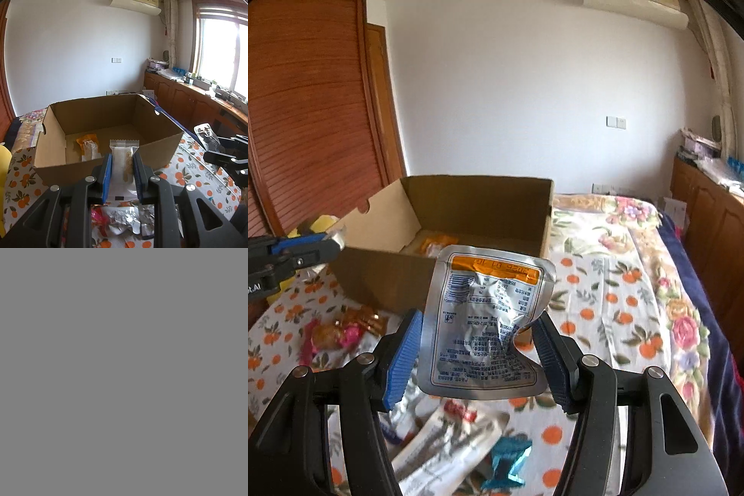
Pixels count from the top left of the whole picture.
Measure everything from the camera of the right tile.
Q: Compared with the long white packet at (445,443), is the box at (484,214) farther from the camera? (Y/N)
A: Y
Q: Does the camera see the surface at (603,208) from a shorter distance than the silver foil pouch at (484,325)? (Y/N)
A: N
Q: What distance is the surface at (585,281) from the camera at? (in inches) Leave out the unit.
A: 13.7
Q: camera to the surface at (563,441) distance pls
(in inches) Leave out the unit.
A: 6.5
Q: Determine whether the surface at (288,158) or the surface at (479,289) is closer to the camera.
A: surface at (479,289)
Q: Work out how far the silver foil pouch at (484,325) is from the box at (484,214). (in inches) Leave out the unit.
A: 13.7
Q: please estimate depth for the surface at (494,137)
(in inches) Leave out the unit.
A: 72.9
Q: How far is the surface at (606,101) from where the picture was taken? (in inches) Leave out the unit.
A: 56.8
